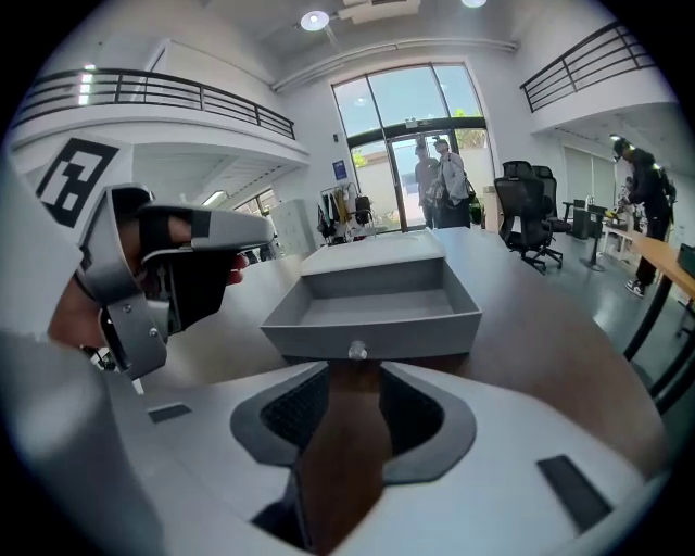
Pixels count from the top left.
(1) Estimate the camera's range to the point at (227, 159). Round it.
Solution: about 217 centimeters
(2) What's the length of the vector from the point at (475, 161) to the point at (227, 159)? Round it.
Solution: about 547 centimeters
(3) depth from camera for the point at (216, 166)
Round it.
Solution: about 227 centimeters
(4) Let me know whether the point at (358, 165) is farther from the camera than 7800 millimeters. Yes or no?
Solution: no
